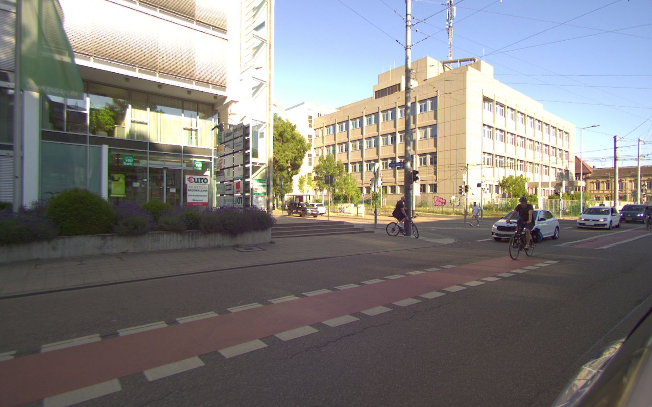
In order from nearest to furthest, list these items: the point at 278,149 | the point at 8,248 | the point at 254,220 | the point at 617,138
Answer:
the point at 8,248, the point at 254,220, the point at 278,149, the point at 617,138

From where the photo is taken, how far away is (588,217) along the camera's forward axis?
2220 cm

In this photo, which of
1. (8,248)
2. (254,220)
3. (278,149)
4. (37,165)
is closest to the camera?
(8,248)

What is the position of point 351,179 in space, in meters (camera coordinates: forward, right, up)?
(63.30, 5.60, 3.71)

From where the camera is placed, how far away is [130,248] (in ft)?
31.1

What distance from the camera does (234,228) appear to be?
11096mm

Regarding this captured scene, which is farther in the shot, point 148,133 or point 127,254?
point 148,133

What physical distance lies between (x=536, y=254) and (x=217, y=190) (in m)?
11.5

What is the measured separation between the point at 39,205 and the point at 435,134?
5666cm

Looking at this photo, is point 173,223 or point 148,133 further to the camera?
point 148,133

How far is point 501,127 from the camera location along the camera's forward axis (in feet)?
201

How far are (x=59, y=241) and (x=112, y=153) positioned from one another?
11339 millimetres

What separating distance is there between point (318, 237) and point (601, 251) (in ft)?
32.0

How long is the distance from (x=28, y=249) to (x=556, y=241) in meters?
17.9

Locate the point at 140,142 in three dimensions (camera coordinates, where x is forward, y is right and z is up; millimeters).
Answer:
(18549, -9965, 3038)

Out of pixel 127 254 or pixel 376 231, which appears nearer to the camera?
pixel 127 254

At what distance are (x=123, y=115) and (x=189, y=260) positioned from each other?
47.4 ft

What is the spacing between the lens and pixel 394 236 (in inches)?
610

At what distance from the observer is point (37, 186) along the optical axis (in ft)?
51.1

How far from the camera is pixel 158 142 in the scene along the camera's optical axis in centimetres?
1907

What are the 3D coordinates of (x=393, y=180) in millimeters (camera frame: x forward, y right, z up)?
(64588, 13719, 3532)

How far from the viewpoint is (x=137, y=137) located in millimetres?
18664

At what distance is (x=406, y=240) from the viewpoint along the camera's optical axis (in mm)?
14326
